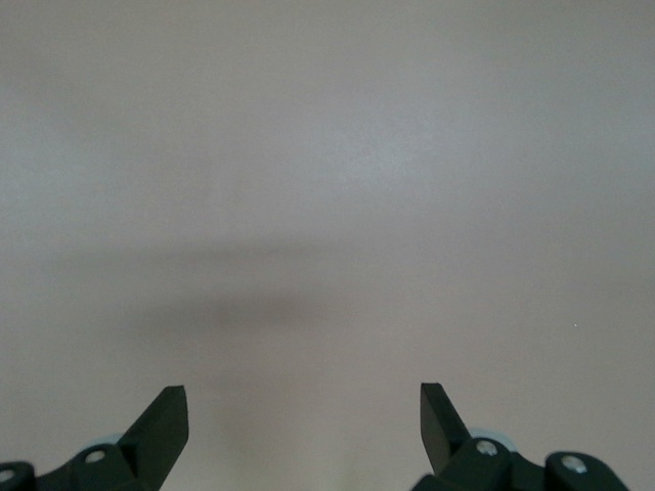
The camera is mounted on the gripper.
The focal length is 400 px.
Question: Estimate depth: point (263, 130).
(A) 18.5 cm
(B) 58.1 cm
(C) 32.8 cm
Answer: (B)

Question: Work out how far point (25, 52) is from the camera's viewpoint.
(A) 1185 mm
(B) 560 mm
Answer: (B)

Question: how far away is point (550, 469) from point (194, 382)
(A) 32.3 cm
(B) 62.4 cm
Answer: (B)

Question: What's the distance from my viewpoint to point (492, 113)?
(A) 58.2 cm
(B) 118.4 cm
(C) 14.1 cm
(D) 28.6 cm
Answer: (A)

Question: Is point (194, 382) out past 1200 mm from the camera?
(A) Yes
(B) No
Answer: (B)

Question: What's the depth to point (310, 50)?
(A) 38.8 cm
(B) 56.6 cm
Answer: (B)

